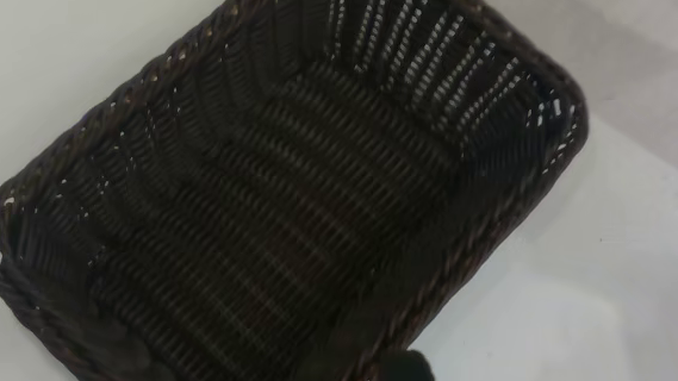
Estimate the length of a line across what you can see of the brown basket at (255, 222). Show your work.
True size: about 19.7 cm
Edge pixels: (154, 60), (423, 326)
Apparent size = sqrt((423 - 154)^2 + (326 - 60)^2) = 378 px
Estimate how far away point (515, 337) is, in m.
0.470
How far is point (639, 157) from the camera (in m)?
0.519
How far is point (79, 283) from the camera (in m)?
0.429
